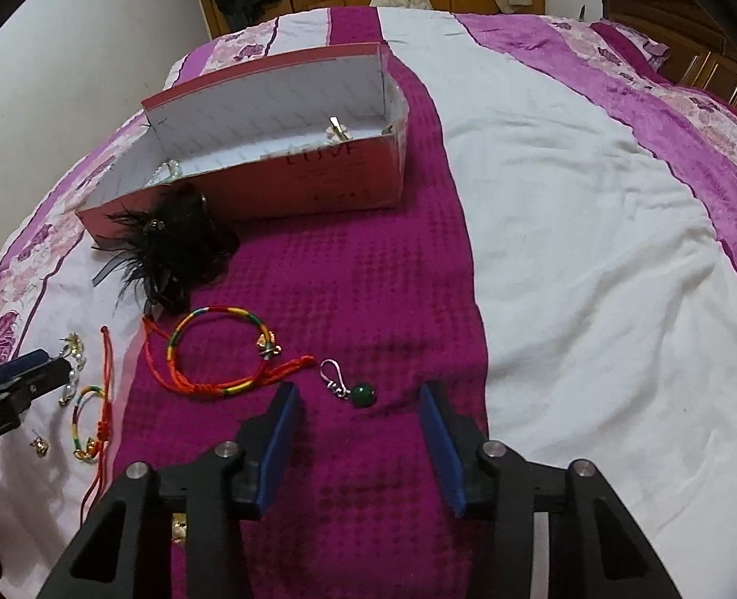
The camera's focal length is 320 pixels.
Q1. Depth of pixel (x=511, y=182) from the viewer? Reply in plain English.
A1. I'd say 0.194m.

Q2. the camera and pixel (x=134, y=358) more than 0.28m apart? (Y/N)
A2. N

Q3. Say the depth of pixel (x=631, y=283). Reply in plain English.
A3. Roughly 0.132m.

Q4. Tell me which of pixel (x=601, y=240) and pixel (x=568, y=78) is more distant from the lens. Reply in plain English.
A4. I'd go with pixel (x=568, y=78).

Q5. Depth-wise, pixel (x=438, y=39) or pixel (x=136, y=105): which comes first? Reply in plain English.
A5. It looks like pixel (x=438, y=39) is nearer.

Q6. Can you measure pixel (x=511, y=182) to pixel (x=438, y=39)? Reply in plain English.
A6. roughly 0.869m

